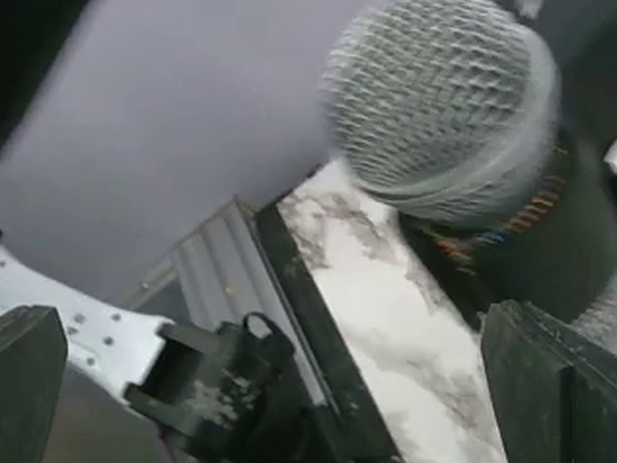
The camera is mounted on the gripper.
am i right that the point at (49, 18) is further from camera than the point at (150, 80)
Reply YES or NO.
NO
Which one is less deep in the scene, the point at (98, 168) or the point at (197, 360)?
the point at (197, 360)
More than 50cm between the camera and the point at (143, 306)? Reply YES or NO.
YES
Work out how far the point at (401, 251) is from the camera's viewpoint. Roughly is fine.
~64cm
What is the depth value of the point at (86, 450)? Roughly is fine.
~71cm
